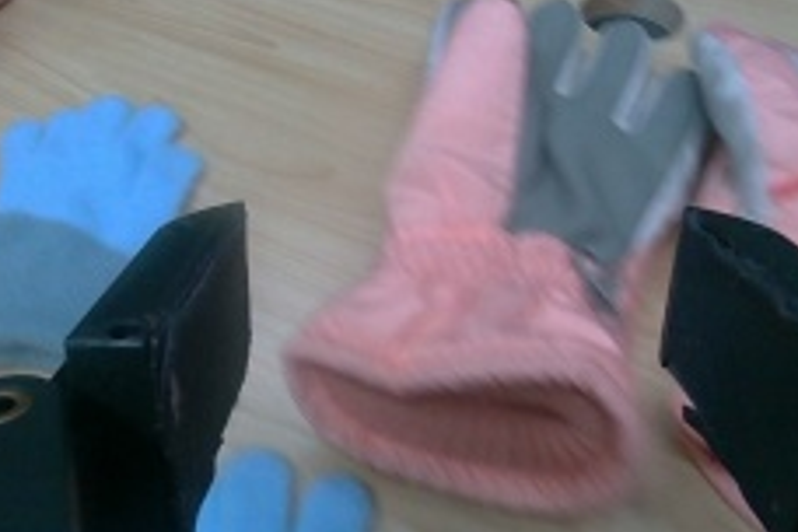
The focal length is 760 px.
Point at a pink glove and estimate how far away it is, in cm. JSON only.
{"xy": [460, 372], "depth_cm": 18.8}
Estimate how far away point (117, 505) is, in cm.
7.1
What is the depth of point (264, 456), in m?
0.226
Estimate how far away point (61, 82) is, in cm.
35.6
